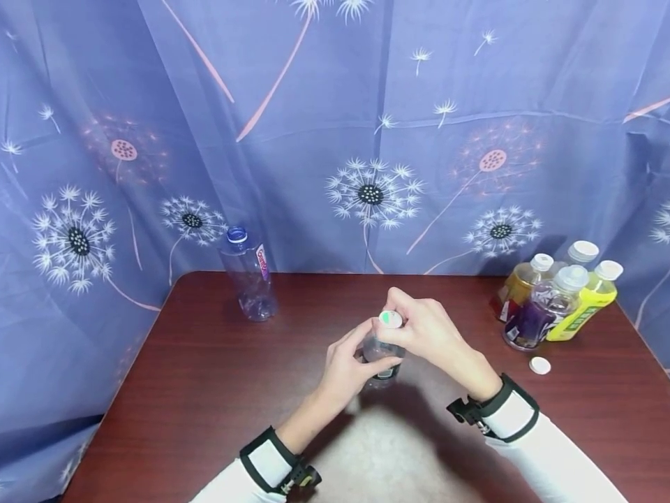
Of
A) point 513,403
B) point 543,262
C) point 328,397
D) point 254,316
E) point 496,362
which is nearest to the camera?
point 513,403

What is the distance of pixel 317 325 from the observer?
70.7 cm

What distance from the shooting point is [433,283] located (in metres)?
0.79

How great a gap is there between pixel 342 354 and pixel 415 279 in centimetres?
39.7

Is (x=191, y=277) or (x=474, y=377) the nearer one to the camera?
(x=474, y=377)

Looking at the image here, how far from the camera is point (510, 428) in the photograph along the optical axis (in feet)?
1.21

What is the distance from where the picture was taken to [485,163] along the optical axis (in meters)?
0.54

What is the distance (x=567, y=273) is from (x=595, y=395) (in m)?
0.26

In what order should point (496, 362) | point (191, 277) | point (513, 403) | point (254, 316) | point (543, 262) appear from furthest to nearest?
point (191, 277), point (254, 316), point (496, 362), point (543, 262), point (513, 403)

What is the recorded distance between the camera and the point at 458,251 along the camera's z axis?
70.2cm

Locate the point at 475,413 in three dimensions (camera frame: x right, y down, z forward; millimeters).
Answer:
(166, 212, 393)

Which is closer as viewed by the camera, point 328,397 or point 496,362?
point 328,397

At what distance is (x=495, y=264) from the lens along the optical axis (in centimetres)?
73.0

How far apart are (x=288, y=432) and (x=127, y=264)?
17.79 inches

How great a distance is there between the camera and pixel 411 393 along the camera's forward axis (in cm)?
58.4

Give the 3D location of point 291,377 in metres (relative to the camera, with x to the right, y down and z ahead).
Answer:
(-0.082, 0.263, 0.623)

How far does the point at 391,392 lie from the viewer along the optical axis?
0.59 metres

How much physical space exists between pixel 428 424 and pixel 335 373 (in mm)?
223

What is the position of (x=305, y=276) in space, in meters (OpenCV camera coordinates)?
(-0.074, 0.070, 0.822)

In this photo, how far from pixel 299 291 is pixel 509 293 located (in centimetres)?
44.1

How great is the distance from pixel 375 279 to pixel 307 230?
0.803ft

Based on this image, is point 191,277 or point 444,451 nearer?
point 444,451

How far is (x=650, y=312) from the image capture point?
636mm
